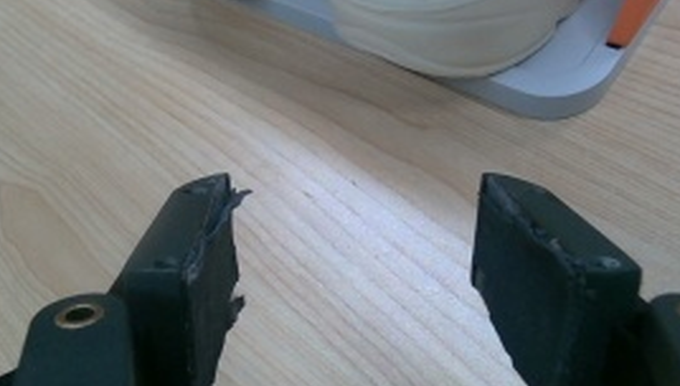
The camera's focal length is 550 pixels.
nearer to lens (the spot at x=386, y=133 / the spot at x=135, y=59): The spot at x=386, y=133.
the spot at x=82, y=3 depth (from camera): 12.1 in.
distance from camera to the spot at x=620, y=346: 2.9 in.
